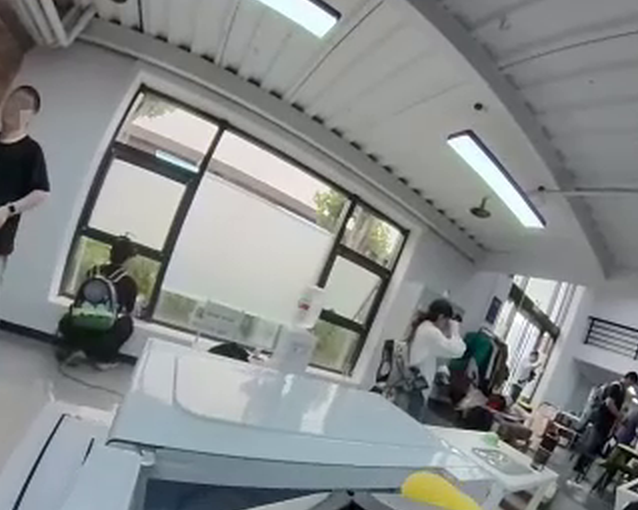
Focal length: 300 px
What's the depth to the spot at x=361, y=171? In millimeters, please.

3466 mm.

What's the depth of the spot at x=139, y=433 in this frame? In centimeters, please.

18.0 cm.

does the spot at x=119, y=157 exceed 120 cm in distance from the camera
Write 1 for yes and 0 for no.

1

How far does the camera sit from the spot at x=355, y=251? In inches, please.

155.2 in.

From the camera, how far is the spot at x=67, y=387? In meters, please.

1.765 m.

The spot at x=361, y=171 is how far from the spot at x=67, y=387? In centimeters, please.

340.3 cm.

